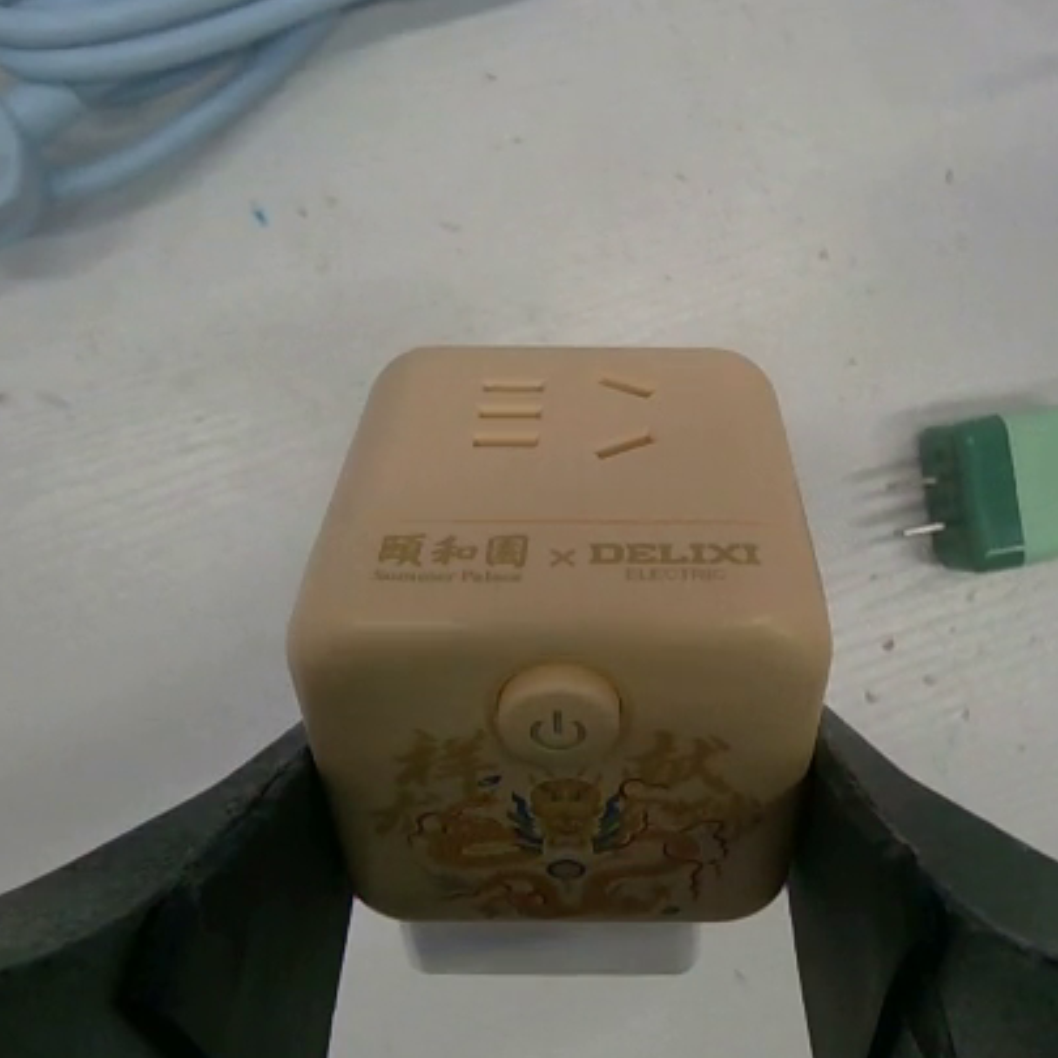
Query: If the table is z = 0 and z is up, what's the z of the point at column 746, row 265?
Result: 0.0 cm
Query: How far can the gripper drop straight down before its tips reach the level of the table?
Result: 12.6 cm
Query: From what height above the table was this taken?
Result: 27.2 cm
